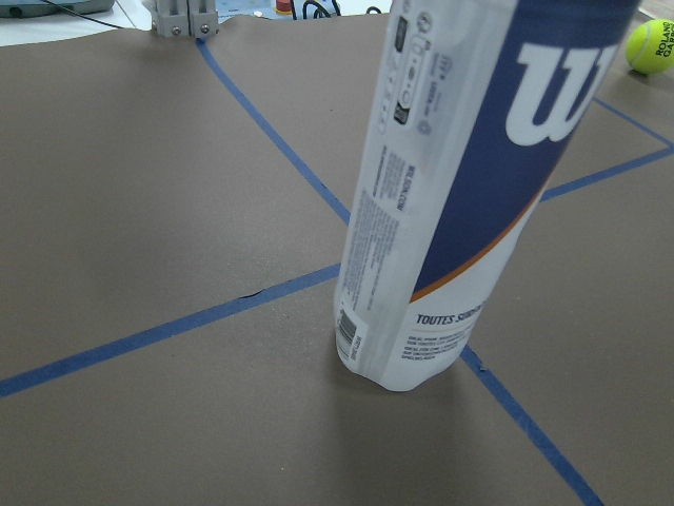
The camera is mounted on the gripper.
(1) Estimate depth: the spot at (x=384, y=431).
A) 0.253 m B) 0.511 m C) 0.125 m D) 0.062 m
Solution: A
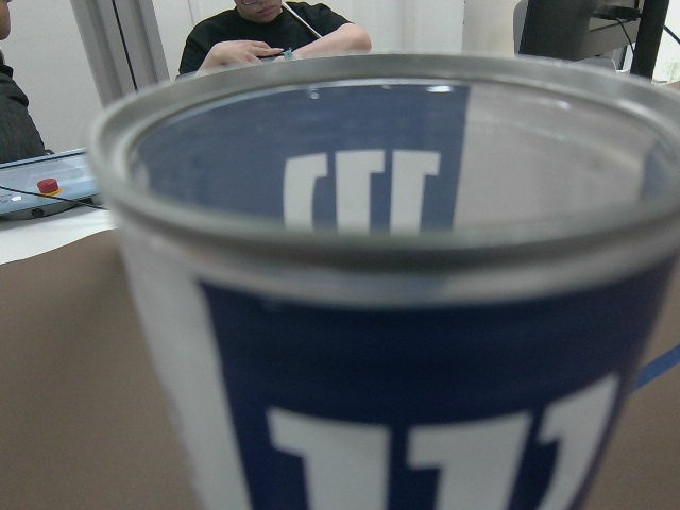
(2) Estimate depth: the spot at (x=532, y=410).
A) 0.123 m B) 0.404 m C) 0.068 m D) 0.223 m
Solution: A
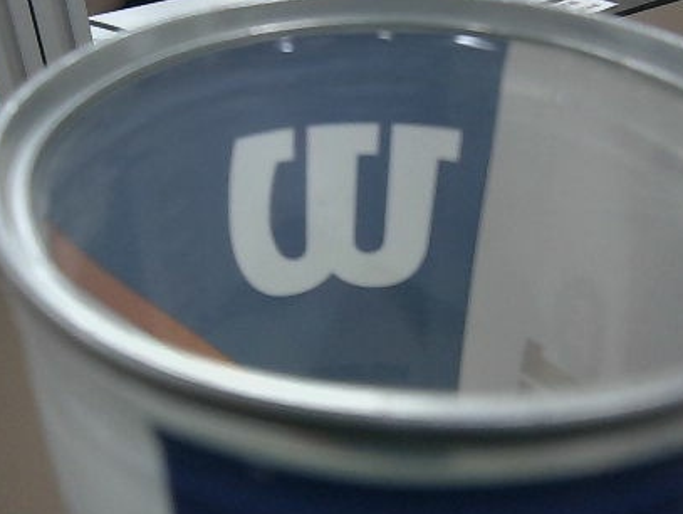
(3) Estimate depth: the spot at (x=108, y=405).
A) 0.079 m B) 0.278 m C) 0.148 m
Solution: A
